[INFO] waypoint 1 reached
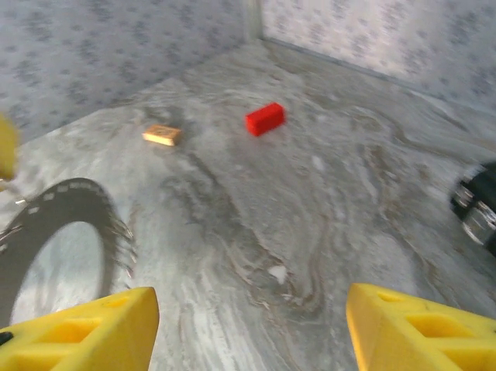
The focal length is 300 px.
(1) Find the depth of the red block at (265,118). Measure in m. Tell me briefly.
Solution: Approximately 0.480 m.
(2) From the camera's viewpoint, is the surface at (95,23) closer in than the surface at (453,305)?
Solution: No
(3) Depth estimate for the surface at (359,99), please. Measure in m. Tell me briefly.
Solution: Approximately 0.532 m.
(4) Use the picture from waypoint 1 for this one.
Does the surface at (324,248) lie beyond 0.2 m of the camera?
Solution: Yes
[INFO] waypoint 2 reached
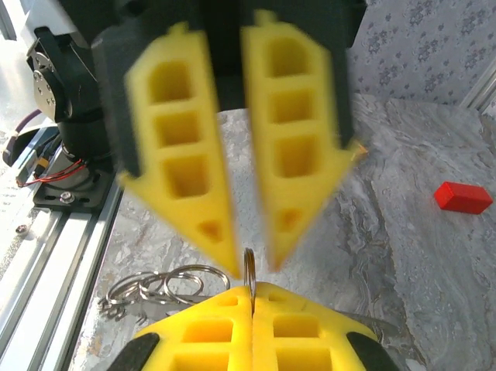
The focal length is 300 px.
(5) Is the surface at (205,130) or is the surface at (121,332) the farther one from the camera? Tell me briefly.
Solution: The surface at (121,332) is farther.
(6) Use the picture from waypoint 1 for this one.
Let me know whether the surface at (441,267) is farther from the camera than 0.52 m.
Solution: No
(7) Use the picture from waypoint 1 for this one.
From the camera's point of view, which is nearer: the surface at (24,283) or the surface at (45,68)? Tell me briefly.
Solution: The surface at (24,283) is in front.
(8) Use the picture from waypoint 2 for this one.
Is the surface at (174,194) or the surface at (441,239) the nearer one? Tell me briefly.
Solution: The surface at (174,194) is the nearer one.
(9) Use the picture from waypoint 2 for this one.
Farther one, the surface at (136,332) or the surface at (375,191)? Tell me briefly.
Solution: The more distant is the surface at (375,191).
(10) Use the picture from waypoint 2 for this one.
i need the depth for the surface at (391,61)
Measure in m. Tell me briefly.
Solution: Estimated at 0.650 m.
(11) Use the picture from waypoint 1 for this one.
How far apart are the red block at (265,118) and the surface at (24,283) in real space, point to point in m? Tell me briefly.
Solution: About 0.386 m apart.
